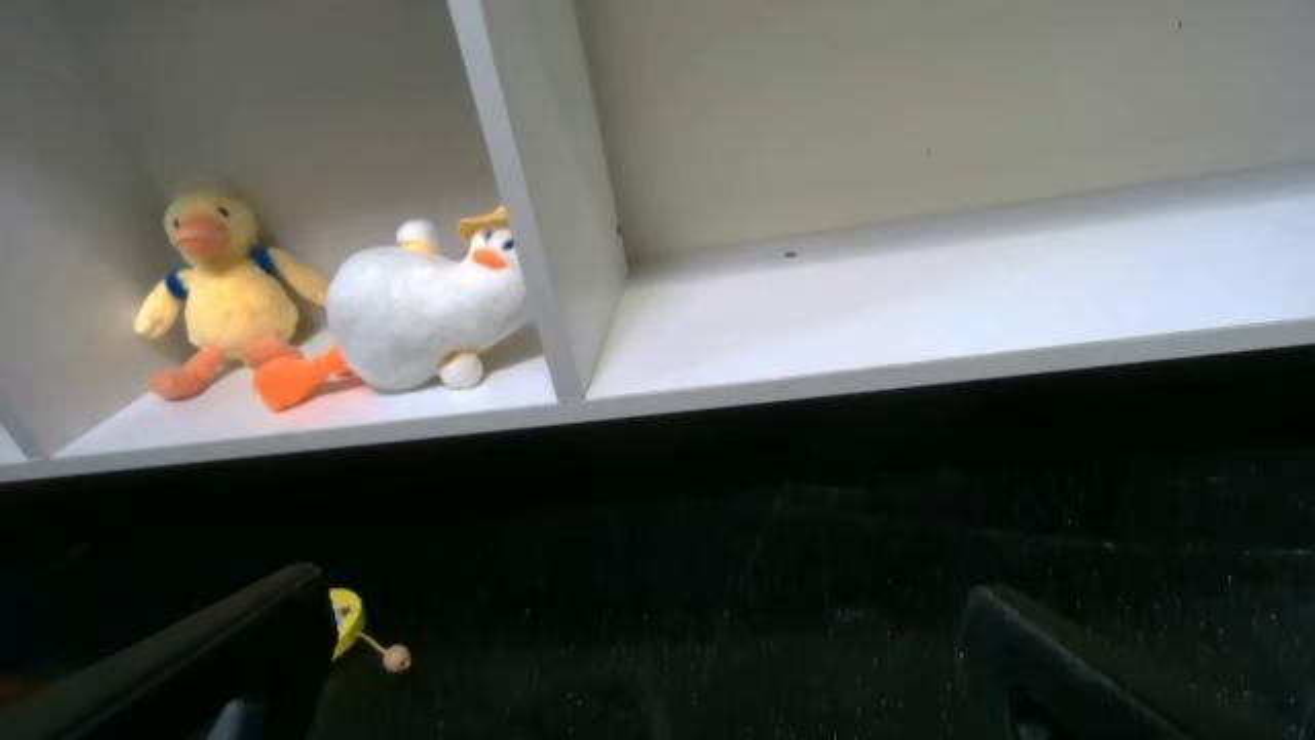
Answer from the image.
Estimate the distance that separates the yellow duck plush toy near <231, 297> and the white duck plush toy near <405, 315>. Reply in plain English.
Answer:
It comes to 168 millimeters.
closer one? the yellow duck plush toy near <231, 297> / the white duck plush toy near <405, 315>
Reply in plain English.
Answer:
The nearer one is the white duck plush toy.
